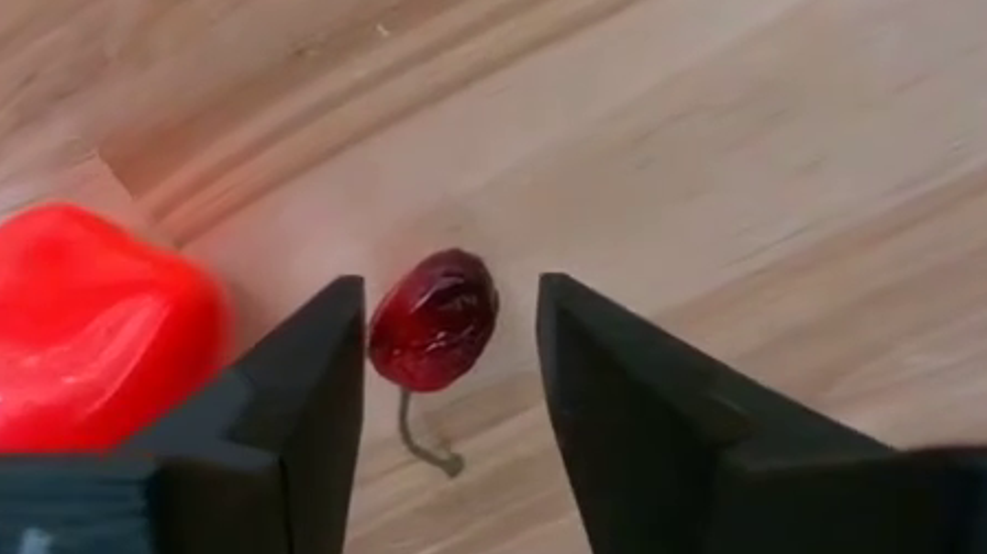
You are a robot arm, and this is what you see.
Prompt: If the red pepper at (36, 346) got shoved toward the glossy red fruit at (436, 313), would it move to the right from the camera's view?
Response: yes

Prompt: If the red pepper at (36, 346) tows the glossy red fruit at (436, 313) behind it, which way is the pair heading in the image, right or left?
Response: left

